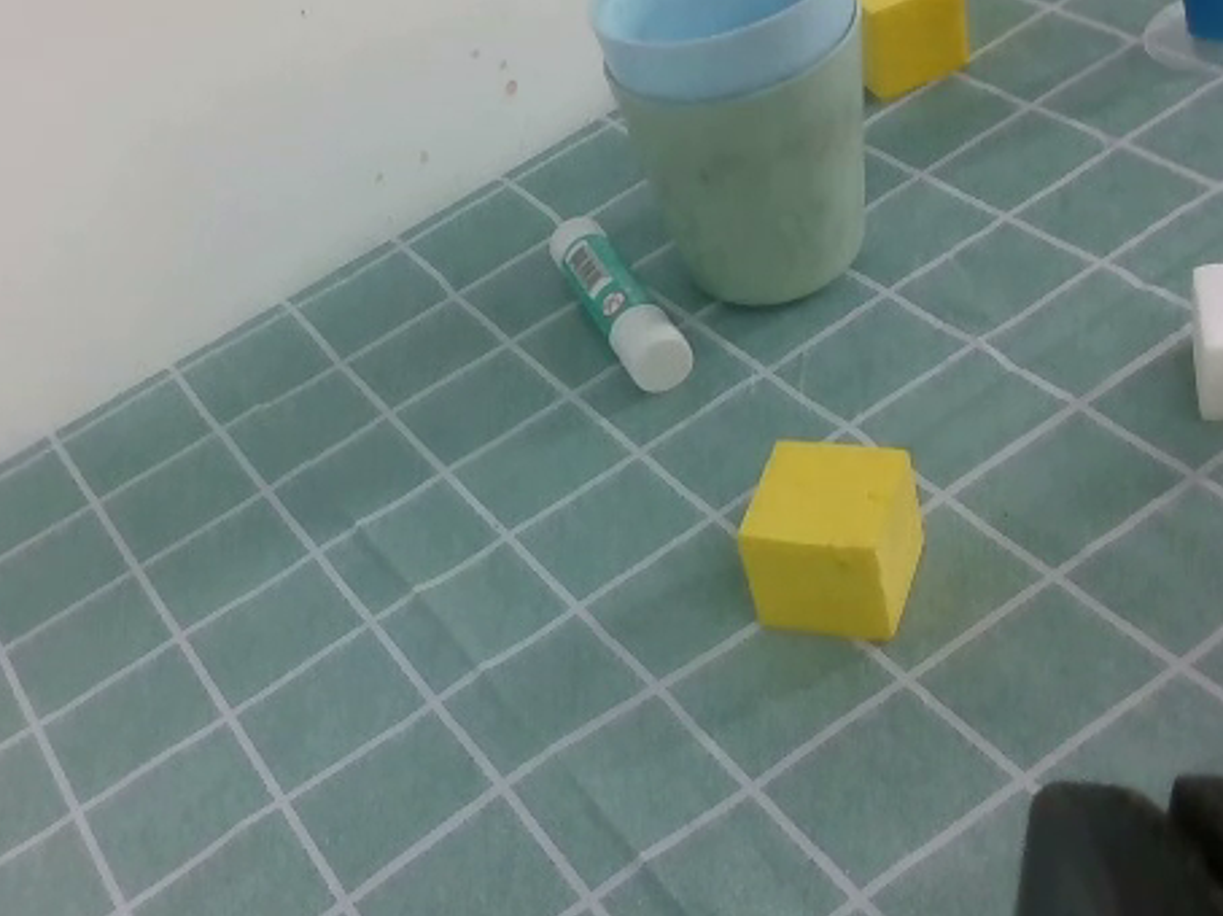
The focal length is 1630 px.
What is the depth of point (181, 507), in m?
0.534
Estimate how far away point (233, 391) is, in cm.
57.3
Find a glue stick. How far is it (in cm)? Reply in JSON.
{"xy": [620, 305], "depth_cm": 51.6}
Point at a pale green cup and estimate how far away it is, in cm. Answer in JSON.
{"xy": [747, 187], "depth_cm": 48.5}
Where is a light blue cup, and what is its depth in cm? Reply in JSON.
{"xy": [723, 1], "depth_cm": 49.9}
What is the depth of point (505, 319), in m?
0.561
